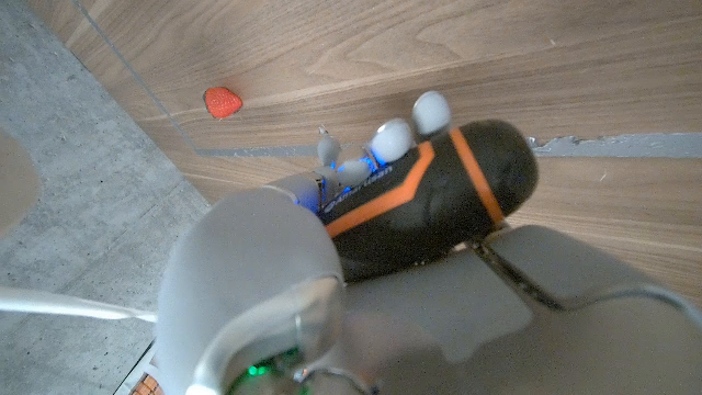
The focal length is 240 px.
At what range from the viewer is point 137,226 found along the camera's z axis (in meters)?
0.688

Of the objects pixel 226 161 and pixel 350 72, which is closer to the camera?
pixel 350 72

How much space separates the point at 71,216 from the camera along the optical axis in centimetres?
58.5

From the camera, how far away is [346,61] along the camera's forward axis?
9.68 inches

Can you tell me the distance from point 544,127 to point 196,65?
1.447 feet

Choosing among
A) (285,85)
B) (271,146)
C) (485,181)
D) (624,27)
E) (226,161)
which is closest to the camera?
(485,181)

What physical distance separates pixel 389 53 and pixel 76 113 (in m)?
0.759

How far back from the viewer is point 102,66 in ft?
1.712

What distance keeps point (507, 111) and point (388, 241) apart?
19.2 centimetres

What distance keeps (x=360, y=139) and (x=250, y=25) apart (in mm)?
169

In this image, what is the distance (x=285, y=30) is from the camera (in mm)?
255

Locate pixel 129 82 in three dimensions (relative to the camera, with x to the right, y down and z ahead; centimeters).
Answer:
(-45.1, -23.3, 51.0)

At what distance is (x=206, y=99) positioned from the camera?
351mm

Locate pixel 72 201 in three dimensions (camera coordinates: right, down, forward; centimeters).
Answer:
(-65.2, -0.6, 58.4)

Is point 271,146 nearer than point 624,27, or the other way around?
point 624,27

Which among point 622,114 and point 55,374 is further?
point 55,374

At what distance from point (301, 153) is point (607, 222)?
36.2 centimetres

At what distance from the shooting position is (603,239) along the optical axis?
0.240 metres

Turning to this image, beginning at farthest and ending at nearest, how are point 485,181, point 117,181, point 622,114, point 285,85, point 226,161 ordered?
point 117,181 → point 226,161 → point 285,85 → point 622,114 → point 485,181

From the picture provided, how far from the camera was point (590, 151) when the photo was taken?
0.644 ft

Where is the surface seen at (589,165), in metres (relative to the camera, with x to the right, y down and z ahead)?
(0.202, -0.030, 0.203)

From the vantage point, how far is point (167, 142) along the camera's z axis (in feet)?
2.097

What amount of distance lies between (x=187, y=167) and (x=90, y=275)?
0.339 m
